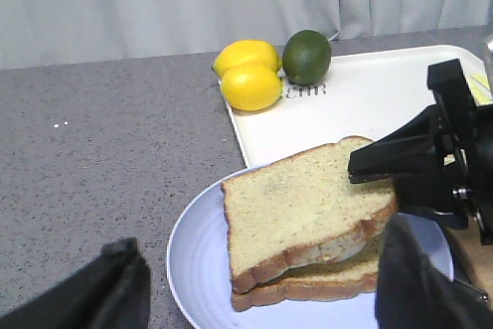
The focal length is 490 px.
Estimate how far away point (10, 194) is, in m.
0.493
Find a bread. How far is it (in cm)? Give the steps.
Pixel: (295, 213)
Edges: (227, 237), (391, 181)
Size in pixels = √((391 − 227)² + (237 − 181)²) = 173 px
Physical size ≈ 13.0 cm
Distance = focal length × physical size ÷ size in pixels = 490 × 13.0 ÷ 173 = 36.8 cm
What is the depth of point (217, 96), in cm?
65.1
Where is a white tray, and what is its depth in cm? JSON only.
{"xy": [370, 93], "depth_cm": 64.8}
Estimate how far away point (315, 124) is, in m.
0.589
